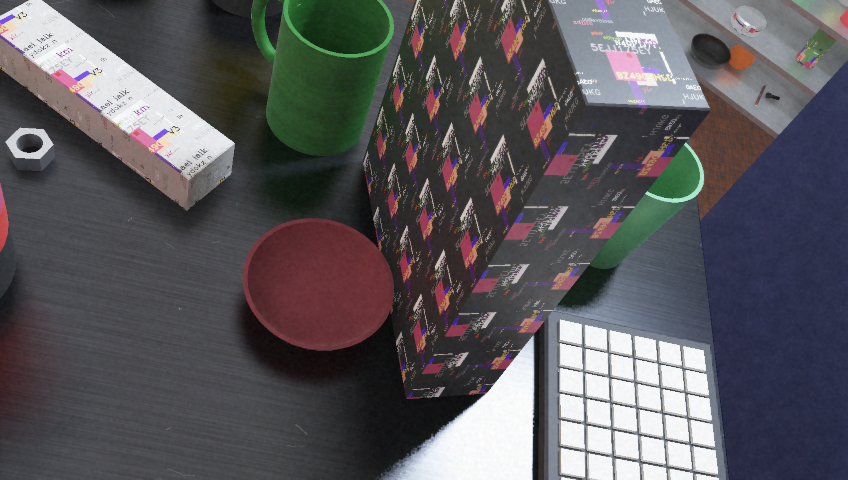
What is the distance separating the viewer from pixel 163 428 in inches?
19.93

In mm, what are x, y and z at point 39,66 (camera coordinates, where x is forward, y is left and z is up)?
(582, 261, 118)

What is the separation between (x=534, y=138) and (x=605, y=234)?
0.243 feet

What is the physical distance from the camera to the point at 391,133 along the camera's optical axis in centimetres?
58.2

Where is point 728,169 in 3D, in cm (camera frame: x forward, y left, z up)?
(217.6, -77.2, 17.9)

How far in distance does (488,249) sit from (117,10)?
0.417 metres

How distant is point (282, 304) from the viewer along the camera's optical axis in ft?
1.861

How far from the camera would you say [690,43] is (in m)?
2.399

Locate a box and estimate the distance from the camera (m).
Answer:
(514, 167), 0.392 m

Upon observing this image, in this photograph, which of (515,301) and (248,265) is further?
(248,265)

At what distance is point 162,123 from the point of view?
0.582 meters

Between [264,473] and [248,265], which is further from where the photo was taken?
[248,265]

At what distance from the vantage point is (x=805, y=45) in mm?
2180

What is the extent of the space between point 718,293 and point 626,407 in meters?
0.395

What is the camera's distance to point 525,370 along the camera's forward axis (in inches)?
23.34

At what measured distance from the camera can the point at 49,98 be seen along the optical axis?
1.975ft

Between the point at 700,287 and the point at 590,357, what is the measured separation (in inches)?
5.52

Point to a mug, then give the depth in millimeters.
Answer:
(318, 79), 583 millimeters

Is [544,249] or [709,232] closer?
[544,249]
